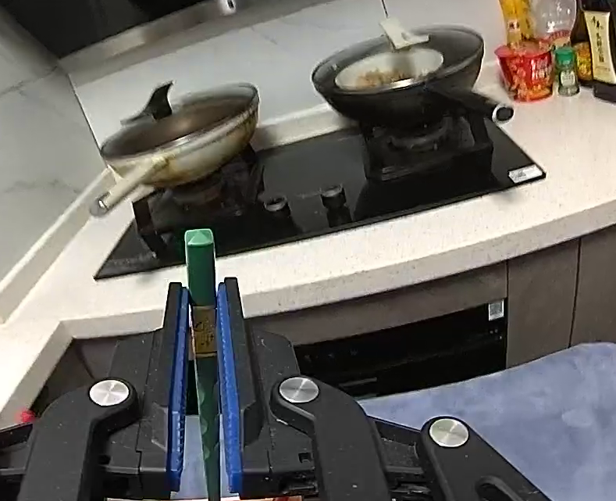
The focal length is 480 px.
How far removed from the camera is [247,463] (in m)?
0.071

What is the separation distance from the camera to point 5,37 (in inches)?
31.98

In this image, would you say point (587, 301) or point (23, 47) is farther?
point (23, 47)

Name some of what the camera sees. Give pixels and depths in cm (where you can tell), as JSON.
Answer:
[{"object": "lidded pan", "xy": [182, 138], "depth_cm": 76.5}, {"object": "black hob", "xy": [319, 191]}, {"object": "wok", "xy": [400, 79]}, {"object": "blue cloth", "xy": [592, 434]}, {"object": "green chopstick", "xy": [205, 380]}]

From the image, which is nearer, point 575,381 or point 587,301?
point 575,381

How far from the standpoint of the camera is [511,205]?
645mm

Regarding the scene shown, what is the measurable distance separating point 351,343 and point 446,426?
651mm

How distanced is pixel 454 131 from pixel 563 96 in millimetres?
305

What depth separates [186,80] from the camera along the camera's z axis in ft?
3.529

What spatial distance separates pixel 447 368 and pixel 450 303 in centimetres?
13.5

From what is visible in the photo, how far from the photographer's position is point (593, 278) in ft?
2.157

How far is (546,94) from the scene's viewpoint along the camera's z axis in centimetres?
90.5

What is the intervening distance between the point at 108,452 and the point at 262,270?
62.5 centimetres

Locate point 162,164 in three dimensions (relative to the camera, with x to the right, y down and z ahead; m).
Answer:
(-0.236, -0.139, 0.756)

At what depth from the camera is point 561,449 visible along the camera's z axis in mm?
386

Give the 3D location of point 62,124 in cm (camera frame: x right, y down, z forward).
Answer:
(-57.7, -29.1, 100.9)

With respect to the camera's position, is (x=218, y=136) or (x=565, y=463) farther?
(x=218, y=136)

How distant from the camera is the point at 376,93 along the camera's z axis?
0.721 meters
